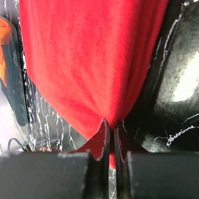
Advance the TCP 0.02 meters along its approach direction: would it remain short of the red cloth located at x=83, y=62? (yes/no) Yes.
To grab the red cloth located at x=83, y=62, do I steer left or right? Left.
